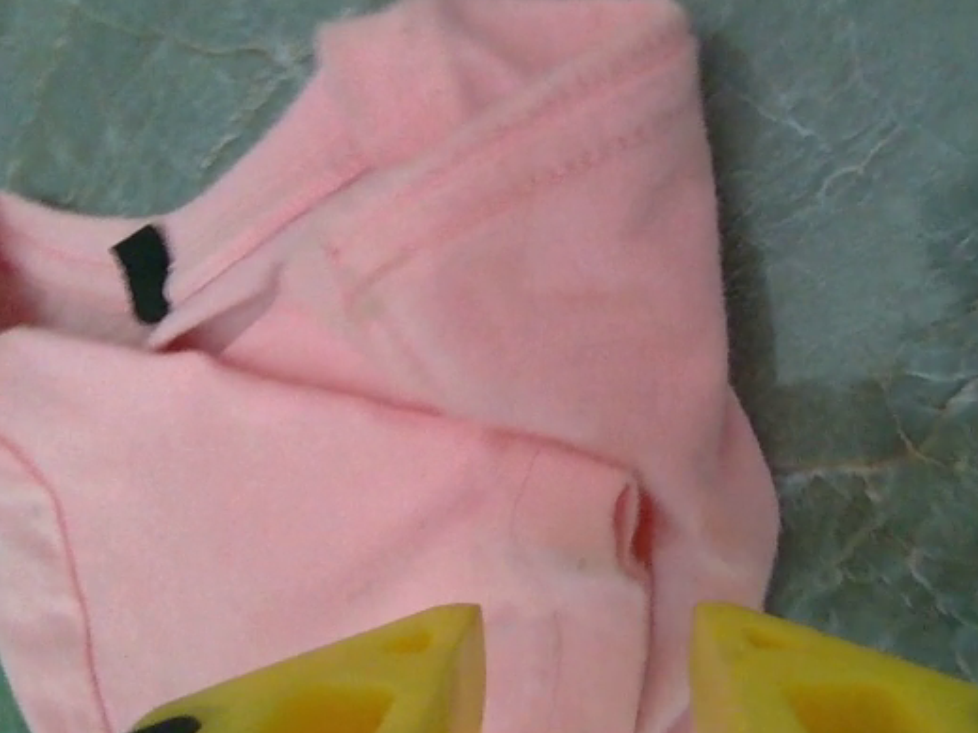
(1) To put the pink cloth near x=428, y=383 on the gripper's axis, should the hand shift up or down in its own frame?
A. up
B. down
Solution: A
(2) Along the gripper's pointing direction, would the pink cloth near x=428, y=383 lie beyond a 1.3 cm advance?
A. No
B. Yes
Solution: B
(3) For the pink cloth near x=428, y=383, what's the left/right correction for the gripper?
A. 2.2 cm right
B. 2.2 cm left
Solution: B
